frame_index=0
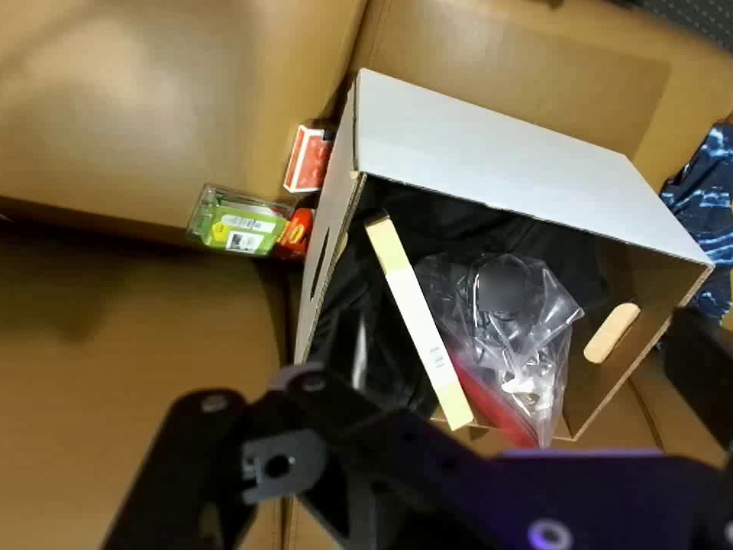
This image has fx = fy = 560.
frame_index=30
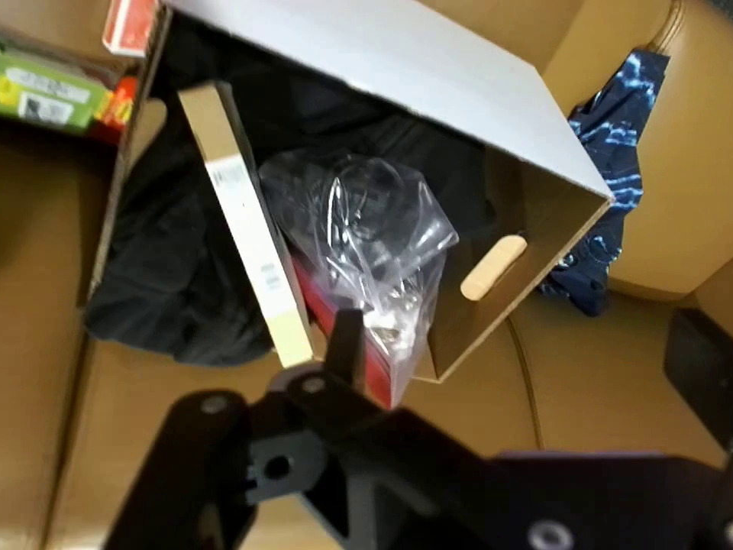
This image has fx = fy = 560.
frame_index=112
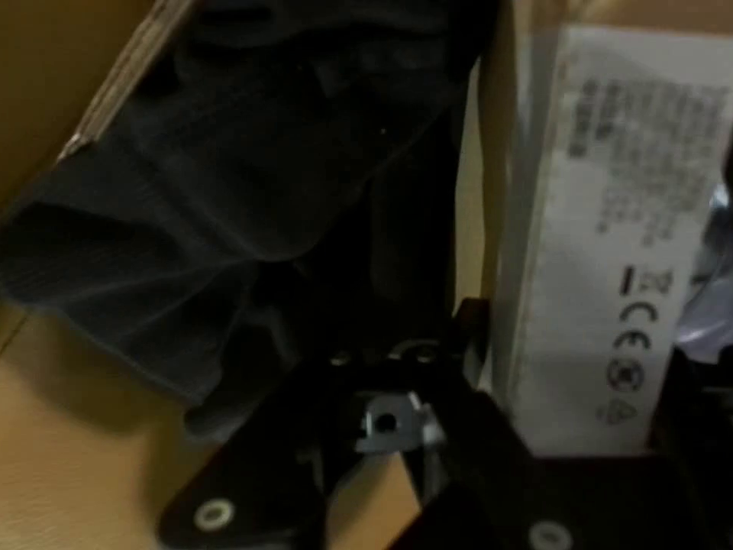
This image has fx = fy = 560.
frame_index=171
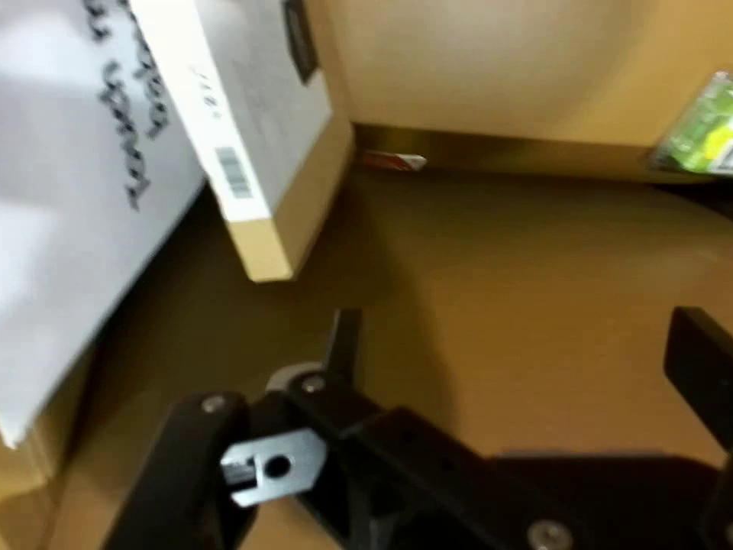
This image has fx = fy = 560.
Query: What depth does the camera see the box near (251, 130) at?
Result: 12.0 in.
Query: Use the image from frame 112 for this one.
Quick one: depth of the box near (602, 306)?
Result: 3.7 in.
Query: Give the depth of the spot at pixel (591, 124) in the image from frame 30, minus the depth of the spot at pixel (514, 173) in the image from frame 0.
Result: 7.5 in.
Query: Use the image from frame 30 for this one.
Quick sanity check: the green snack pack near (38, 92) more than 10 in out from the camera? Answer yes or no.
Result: Yes.
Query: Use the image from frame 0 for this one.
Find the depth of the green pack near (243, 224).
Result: 30.4 in.
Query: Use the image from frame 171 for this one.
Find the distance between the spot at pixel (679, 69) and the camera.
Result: 17.2 in.
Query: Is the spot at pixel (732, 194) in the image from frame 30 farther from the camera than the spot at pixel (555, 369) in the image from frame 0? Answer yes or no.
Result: Yes.
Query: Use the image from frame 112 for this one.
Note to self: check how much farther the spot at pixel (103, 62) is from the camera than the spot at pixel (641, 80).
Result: 7.3 in.
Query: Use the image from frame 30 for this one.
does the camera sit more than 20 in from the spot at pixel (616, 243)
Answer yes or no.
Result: Yes.
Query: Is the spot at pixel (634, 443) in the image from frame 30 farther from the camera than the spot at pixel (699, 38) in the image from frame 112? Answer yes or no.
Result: Yes.
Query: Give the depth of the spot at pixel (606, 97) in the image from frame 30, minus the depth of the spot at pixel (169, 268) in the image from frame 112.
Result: 22.6 in.
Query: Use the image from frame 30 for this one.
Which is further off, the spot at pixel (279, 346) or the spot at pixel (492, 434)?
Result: The spot at pixel (492, 434).
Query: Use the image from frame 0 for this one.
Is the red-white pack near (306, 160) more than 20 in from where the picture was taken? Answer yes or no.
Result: Yes.
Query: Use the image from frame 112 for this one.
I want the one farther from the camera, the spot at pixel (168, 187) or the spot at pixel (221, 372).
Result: The spot at pixel (221, 372).
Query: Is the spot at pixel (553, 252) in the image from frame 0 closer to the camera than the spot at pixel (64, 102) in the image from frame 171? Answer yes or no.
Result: No.
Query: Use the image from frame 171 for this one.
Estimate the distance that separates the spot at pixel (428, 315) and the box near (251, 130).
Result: 6.5 in.
